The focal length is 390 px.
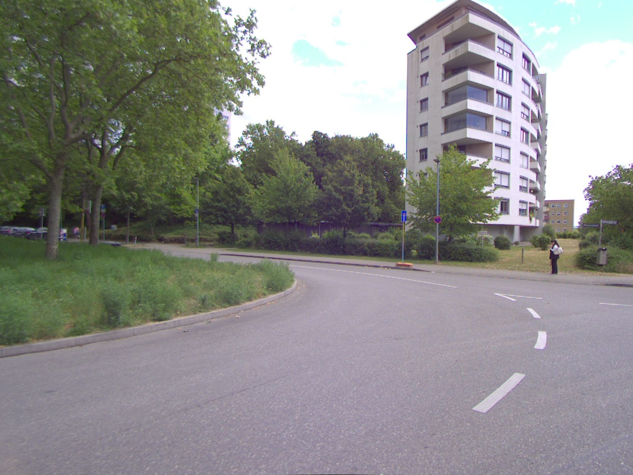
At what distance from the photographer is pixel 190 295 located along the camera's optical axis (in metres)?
8.44

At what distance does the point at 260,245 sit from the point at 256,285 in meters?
24.2

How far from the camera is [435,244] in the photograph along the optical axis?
24.6 metres

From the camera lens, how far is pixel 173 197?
44628 millimetres

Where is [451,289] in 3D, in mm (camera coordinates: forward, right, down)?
(12113, 4271, 1583)

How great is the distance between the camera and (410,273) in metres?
17.2

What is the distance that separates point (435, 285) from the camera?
13.1 m

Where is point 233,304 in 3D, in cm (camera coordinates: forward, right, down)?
(809, -170, 133)

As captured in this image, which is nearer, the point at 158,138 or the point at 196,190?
the point at 158,138

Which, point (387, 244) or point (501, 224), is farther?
point (501, 224)

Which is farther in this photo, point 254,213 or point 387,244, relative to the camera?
point 254,213

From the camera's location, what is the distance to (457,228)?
79.5 feet

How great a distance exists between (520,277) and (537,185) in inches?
2058

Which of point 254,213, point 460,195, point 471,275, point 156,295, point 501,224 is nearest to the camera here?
point 156,295

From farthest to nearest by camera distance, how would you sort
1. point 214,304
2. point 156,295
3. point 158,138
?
1. point 158,138
2. point 214,304
3. point 156,295

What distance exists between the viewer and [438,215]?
72.9ft

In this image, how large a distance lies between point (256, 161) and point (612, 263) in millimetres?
44001

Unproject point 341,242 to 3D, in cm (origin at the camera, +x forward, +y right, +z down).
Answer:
(2904, 185, 36)

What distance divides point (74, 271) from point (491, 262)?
19.8 metres

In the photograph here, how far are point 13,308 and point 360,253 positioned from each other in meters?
23.8

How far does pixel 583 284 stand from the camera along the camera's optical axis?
14.5m

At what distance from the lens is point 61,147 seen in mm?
13614

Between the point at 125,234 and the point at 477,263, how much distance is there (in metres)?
37.7
